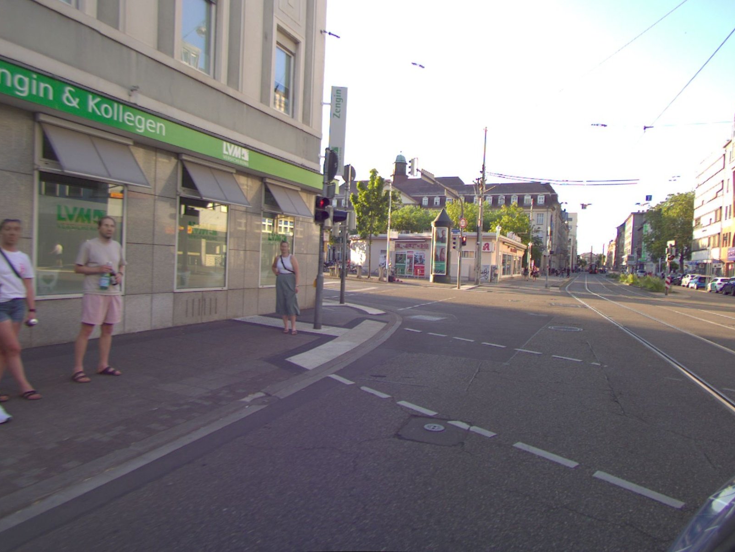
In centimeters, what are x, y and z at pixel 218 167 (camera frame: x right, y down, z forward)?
(-313, -220, 952)

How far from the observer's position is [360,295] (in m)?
19.3

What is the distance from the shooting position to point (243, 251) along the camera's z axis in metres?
10.5

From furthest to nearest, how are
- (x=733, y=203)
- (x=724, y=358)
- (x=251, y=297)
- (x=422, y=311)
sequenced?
(x=733, y=203) > (x=422, y=311) > (x=251, y=297) > (x=724, y=358)

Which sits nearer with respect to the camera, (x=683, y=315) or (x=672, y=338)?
(x=672, y=338)

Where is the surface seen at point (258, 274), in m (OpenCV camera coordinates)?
(-2.64, -0.03, 11.00)

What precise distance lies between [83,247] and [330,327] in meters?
5.32

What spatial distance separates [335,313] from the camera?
39.4 ft

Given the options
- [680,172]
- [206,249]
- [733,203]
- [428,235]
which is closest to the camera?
[206,249]

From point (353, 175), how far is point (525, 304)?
7.58 m

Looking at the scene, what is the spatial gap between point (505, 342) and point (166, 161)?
7.15m

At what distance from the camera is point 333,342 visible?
26.4ft

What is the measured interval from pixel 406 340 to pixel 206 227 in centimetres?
469

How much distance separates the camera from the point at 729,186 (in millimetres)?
58696

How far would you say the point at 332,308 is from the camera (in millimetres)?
13335

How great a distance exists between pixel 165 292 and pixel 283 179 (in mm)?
4340

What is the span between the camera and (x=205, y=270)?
31.1 ft

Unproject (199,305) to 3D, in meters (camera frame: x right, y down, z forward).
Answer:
(-3.48, 0.59, 9.35)

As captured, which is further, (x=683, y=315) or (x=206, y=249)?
(x=683, y=315)

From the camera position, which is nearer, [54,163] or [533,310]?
[54,163]

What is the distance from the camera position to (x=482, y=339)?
8901 millimetres

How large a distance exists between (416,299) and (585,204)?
19.5m

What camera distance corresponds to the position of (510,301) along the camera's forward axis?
57.8 feet
